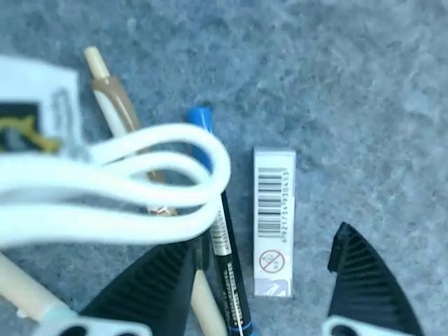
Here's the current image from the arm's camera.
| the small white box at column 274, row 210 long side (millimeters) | 62 |
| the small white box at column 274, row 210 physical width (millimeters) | 16 |
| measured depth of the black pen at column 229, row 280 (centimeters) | 13.7 |
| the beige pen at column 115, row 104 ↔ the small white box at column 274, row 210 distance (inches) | 2.9 |
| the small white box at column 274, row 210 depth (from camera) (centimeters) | 12.4 |
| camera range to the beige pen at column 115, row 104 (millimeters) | 124 |
